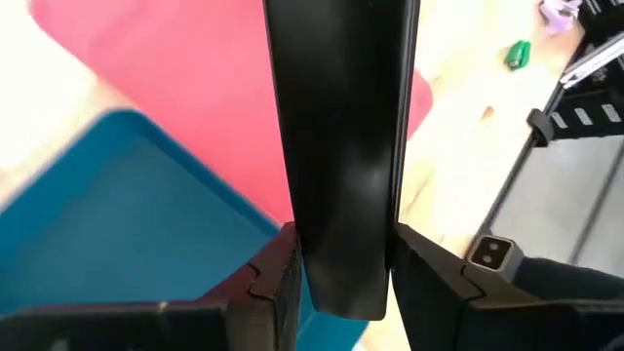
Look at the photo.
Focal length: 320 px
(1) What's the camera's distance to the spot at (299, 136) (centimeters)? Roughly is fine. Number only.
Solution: 8
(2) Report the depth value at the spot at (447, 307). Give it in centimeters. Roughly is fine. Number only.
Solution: 7
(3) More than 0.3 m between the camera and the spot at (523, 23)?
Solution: yes
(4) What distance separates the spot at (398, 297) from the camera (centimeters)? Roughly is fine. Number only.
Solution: 9
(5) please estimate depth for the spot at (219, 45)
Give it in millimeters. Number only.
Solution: 282
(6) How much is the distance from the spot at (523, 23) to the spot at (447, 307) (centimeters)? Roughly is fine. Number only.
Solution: 54
